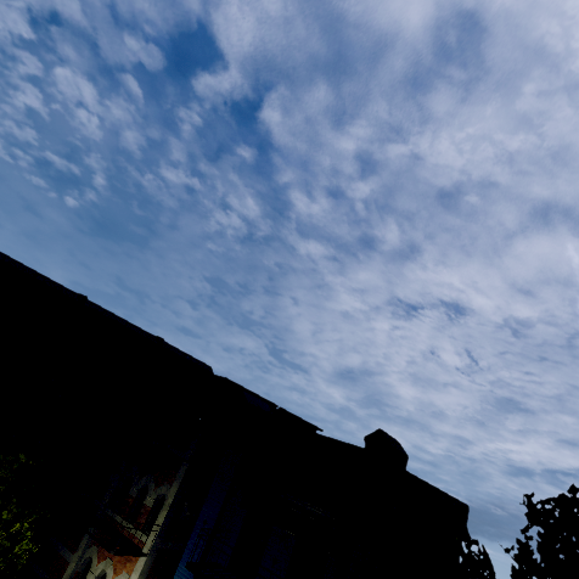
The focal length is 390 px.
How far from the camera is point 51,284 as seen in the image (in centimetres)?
1968

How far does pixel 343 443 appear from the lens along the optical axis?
10.3 metres

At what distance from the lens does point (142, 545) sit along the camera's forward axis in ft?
44.0

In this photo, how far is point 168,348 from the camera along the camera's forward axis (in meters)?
24.3

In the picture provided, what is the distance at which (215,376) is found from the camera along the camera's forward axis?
14.9 m

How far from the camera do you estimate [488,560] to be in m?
5.27

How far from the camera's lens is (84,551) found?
47.9ft

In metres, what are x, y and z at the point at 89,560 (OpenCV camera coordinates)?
(-6.58, 8.93, 14.58)

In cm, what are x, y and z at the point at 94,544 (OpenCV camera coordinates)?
(-645, 845, 1460)

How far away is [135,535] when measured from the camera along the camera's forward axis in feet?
44.8

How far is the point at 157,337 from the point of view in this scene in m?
23.9
